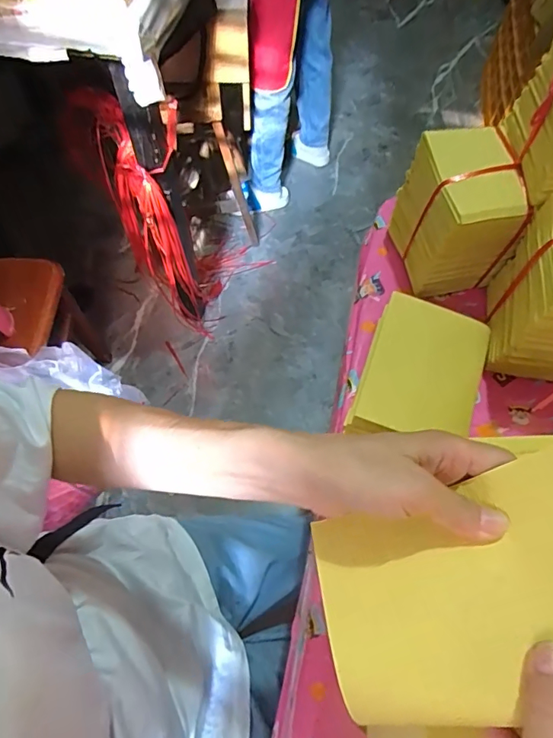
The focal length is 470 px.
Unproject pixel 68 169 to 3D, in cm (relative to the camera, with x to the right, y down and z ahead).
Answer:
(-71.5, -68.2, 164.7)

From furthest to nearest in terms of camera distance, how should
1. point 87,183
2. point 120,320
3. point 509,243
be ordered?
point 87,183
point 120,320
point 509,243

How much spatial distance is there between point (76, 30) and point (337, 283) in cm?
95.8

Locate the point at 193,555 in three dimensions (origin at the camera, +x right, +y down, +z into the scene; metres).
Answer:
(-0.107, 0.241, 0.603)

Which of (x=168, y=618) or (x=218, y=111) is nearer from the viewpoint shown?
(x=168, y=618)

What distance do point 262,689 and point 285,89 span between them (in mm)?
1426

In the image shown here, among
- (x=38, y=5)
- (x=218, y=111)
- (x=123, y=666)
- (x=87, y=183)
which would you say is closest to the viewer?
(x=123, y=666)

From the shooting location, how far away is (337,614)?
0.267 meters

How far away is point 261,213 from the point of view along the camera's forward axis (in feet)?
5.450

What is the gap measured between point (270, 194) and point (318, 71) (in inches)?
15.03

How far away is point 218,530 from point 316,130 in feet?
4.876

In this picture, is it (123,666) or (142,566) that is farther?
(142,566)

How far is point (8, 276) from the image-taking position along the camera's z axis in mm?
1014

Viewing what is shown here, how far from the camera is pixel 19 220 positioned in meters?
1.840

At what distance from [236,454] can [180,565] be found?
14.58 inches

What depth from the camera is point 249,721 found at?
499 millimetres

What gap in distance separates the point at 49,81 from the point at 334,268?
96.0 centimetres

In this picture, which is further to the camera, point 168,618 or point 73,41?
point 73,41

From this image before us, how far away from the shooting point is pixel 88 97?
4.248 feet

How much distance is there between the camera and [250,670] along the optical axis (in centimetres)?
55.0

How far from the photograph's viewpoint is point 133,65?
31.13 inches

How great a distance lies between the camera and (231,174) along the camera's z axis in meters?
1.429

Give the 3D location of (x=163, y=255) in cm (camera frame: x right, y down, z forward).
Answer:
(-27.6, -27.6, 116.6)
